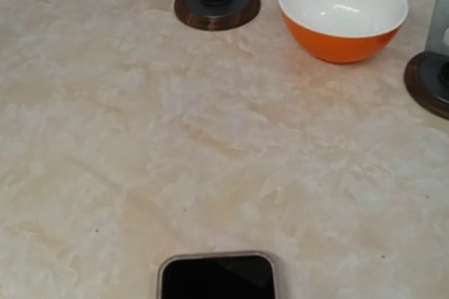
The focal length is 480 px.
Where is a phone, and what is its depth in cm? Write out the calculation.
Pixel: (214, 296)
Edge pixels: (157, 296), (276, 296)
Size in the image = 276 - 157 = 119 px
True size ≈ 7.3 cm
Distance from the camera = focal length · true size / size in the image = 480 · 7.3 / 119 = 29.4 cm
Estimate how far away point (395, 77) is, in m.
0.421
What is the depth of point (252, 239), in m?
0.319
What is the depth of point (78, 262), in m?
0.313
